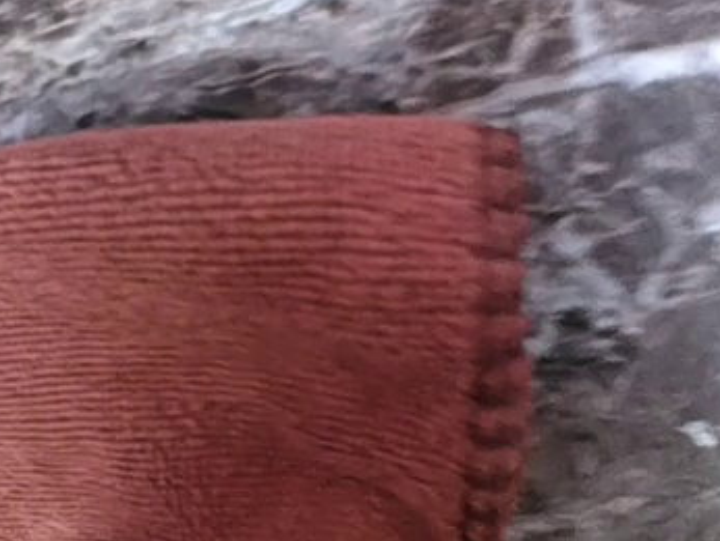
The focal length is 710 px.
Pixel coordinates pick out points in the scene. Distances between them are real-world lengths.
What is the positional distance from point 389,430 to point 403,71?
41mm

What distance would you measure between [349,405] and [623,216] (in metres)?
0.039

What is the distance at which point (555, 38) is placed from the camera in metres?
0.075

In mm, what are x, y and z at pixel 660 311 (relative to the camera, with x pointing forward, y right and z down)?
(82, 37, 5)

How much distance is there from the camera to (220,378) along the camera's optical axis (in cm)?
8.2

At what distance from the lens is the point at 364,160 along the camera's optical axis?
75mm

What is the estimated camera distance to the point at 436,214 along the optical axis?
0.249ft

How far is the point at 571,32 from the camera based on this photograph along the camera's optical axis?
0.074m

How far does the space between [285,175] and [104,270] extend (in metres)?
0.024

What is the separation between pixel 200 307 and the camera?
79mm

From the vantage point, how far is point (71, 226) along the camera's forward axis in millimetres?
77

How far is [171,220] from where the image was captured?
7.6 centimetres

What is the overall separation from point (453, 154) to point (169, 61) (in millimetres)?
34

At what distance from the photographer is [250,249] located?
3.01 inches

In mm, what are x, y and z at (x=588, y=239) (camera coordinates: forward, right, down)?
(80, 27, -4)

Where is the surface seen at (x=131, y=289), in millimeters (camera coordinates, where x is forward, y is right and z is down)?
(79, -26, 2)

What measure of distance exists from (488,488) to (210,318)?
0.039 meters
